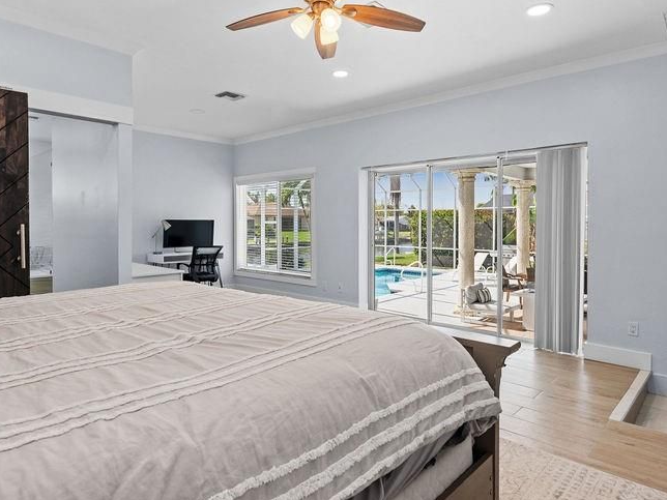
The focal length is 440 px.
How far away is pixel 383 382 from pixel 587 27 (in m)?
3.43

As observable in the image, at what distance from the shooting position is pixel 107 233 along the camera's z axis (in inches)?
148

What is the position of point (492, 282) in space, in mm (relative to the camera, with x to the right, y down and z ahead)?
(1775, 346, 5071)

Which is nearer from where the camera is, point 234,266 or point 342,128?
point 342,128

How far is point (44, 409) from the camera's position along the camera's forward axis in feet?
2.95

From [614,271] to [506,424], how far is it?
1946mm

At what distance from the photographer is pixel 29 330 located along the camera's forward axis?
1.56 meters

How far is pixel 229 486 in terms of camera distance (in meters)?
0.85

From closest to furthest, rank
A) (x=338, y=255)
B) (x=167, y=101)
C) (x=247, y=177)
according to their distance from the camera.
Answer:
(x=167, y=101) < (x=338, y=255) < (x=247, y=177)

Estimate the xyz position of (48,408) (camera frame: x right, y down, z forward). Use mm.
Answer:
(-581, 319, 903)

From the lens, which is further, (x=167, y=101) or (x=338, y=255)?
(x=338, y=255)

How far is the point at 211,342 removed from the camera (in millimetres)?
1417

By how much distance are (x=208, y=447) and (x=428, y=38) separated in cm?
354

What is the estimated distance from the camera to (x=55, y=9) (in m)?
3.01

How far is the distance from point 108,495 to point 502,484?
2.06 metres

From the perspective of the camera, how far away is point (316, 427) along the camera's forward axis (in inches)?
41.0

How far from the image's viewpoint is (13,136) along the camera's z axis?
311 centimetres

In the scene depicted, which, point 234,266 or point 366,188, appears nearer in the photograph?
point 366,188

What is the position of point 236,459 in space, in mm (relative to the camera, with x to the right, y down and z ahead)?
(-190, 404, 879)

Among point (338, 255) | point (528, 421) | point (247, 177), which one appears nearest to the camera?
point (528, 421)

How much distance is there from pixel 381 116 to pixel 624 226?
9.74 ft

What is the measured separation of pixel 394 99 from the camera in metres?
5.31

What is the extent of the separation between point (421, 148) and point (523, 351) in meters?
2.47
